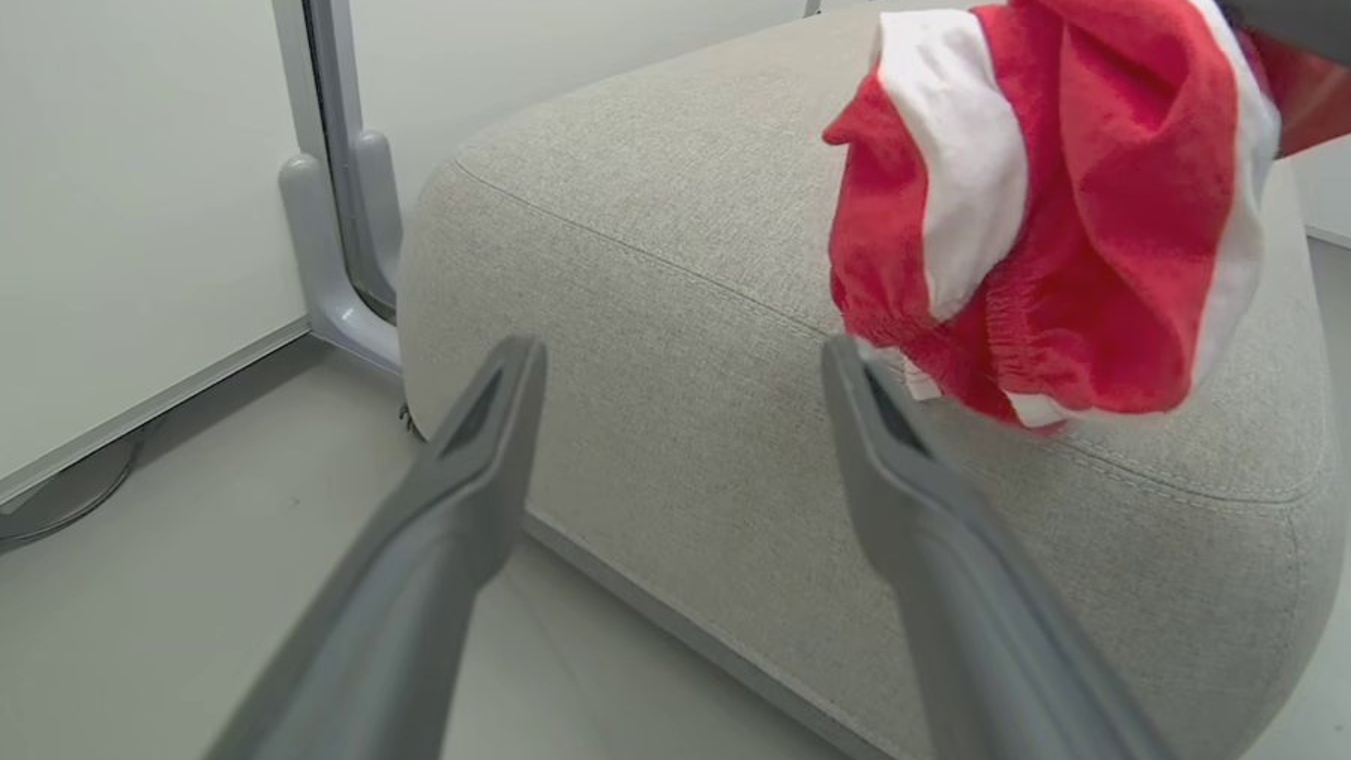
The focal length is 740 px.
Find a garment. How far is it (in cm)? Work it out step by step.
Location: (1063, 126)
Edges: (932, 11), (1263, 243)
Size in the image = sqrt((1263 - 932)**2 + (243 - 11)**2) = 404 px
True size ~ 10.0 cm
Depth = focal length * true size / size in the image = 740 * 10.0 / 404 = 18.3 cm
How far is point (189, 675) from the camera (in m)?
0.503
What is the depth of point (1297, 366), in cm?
35.2
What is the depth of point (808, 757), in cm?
50.4
